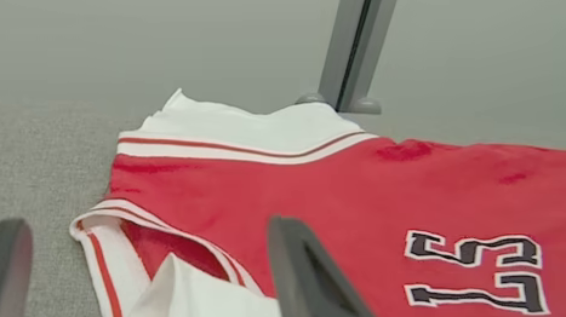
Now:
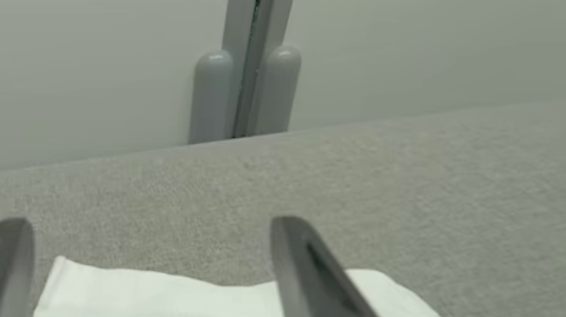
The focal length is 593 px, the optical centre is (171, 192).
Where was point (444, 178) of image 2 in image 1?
[462, 134]
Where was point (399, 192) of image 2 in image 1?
[428, 134]
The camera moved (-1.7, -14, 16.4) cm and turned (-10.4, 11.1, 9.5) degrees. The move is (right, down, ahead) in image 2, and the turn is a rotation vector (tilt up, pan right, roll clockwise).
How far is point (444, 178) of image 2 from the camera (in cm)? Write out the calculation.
In image 1: (462, 134)
Lens distortion: small
Corrected for the turn = (462, 134) rotated by (10.4, -11.1, -9.5) degrees = (318, -7)
Parallax in y = -7 - 178 = -185 px
Pixels from centre = -7 - 192 = -199 px
Depth = (focal length * move down - pixels from centre * move ahead) / parallax = (593 * (-14) - (-199) * 16.4) / (-185) = (-8302 - (-3263.6)) / (-185) = -5038.4 / (-185) = 27.2 cm
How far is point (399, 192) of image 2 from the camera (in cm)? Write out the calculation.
In image 1: (428, 134)
Lens distortion: small
Corrected for the turn = (428, 134) rotated by (10.4, -11.1, -9.5) degrees = (287, -3)
Parallax in y = -3 - 192 = -195 px
Pixels from centre = -3 - 192 = -195 px
Depth = (focal length * move down - pixels from centre * move ahead) / parallax = (593 * (-14) - (-195) * 16.4) / (-195) = (-8302 - (-3198)) / (-195) = -5104 / (-195) = 26.2 cm
